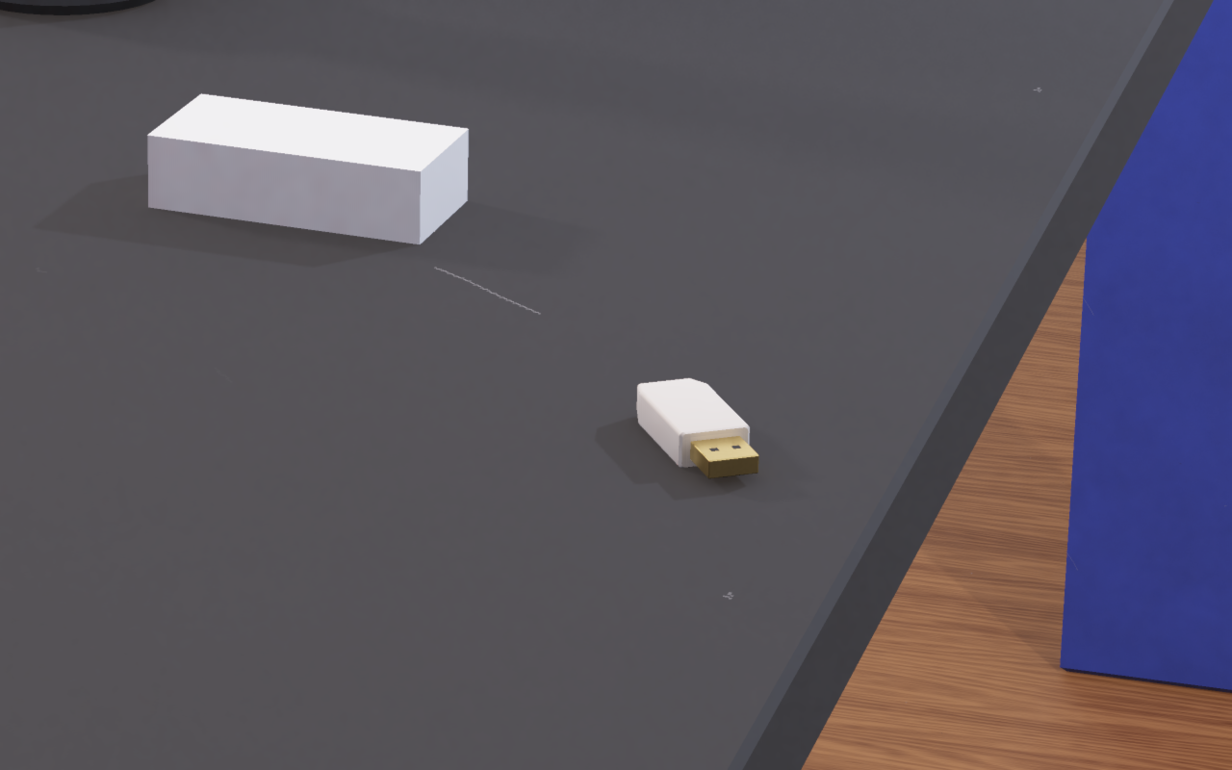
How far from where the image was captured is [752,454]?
44.99 inches

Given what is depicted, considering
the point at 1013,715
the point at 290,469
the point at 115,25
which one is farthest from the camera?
the point at 1013,715

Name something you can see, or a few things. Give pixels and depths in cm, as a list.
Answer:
- block (308, 168): 128.5 cm

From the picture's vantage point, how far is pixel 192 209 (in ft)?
4.264

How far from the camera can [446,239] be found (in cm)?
128.7

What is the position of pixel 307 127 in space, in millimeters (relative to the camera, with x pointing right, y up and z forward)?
(-78, 66, 1305)

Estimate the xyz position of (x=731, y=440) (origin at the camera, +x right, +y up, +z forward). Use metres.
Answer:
(0.026, -0.012, 1.150)

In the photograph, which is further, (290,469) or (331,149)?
(331,149)

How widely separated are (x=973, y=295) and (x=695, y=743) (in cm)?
26.7

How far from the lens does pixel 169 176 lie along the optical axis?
129.8cm

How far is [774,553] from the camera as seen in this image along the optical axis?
3.636ft

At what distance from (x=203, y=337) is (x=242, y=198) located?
0.271 ft

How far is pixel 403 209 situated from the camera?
1.281 m

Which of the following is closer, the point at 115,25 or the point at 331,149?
the point at 331,149

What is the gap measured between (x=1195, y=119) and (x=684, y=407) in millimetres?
1969

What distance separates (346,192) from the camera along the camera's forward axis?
128.4 centimetres

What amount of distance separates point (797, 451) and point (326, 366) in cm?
11.8

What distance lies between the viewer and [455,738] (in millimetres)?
1019
